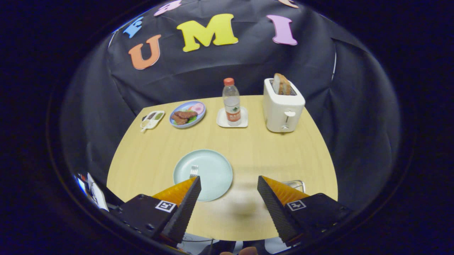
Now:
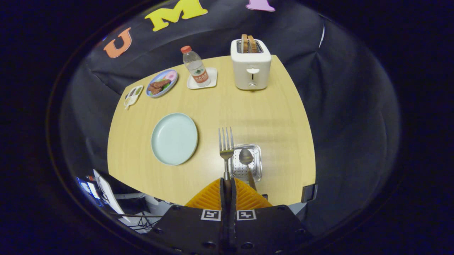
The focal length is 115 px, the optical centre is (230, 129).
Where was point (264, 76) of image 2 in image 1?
[296, 119]
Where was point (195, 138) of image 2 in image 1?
[229, 178]
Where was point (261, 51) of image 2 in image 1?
[294, 93]
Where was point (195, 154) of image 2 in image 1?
[227, 193]
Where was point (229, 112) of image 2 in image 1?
[262, 153]
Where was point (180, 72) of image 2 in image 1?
[207, 106]
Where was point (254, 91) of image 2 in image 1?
[284, 134]
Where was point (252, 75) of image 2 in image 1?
[287, 118]
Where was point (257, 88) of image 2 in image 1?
[287, 131]
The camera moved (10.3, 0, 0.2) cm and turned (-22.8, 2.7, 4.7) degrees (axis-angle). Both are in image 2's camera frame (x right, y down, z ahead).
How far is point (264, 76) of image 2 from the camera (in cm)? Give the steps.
Match in image 1: (296, 119)
Lens distortion: too large to triangulate
Depth by eye ≈ 33.2 cm
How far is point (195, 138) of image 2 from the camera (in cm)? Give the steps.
Match in image 1: (229, 178)
Lens distortion: too large to triangulate
Depth by eye ≈ 36.7 cm
